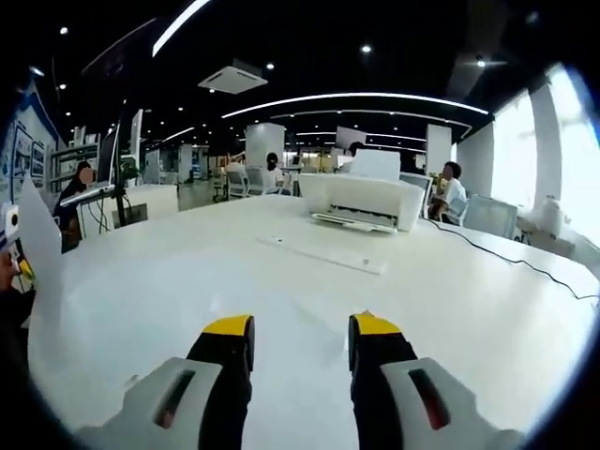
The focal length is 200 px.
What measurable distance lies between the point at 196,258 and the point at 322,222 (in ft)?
1.251

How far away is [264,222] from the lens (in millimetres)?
579

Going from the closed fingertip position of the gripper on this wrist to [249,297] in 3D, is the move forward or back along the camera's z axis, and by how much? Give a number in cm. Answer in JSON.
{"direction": "forward", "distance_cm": 11.8}

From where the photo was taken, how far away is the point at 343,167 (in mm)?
2430

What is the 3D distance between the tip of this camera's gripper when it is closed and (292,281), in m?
0.166

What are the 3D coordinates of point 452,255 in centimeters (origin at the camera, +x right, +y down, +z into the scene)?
(37.3, 6.8, 37.8)

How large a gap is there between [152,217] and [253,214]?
1607 mm

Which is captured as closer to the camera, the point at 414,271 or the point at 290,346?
the point at 290,346

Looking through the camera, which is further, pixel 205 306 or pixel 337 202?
pixel 337 202

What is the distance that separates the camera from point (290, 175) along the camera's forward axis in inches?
137.04

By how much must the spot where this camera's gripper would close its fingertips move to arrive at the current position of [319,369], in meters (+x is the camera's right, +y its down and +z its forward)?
(0.005, 0.073, 0.017)

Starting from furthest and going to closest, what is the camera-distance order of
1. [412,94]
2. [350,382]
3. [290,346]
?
[412,94]
[290,346]
[350,382]

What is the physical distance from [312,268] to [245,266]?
0.378 ft

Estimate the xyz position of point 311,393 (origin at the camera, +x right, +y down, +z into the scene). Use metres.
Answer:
(0.009, 0.136, 0.120)

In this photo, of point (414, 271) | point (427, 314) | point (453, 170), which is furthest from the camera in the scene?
point (453, 170)

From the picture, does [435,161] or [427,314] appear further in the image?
[435,161]

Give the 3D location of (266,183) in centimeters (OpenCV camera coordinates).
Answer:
(-52.8, -69.2, 296.9)

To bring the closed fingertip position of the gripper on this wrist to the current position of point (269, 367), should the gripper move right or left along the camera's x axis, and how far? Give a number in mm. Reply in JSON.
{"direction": "left", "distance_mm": 40}

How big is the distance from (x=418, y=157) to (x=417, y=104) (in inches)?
71.61

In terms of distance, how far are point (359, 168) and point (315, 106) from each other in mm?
4677

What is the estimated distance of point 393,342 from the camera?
7.0 cm

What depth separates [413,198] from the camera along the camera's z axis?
0.492 meters

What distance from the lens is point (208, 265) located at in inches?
12.41

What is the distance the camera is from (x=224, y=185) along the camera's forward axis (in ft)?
14.023

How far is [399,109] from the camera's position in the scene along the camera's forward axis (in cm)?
375.4

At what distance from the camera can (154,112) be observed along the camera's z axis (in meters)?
3.297

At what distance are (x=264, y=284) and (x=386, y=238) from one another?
13.88 inches
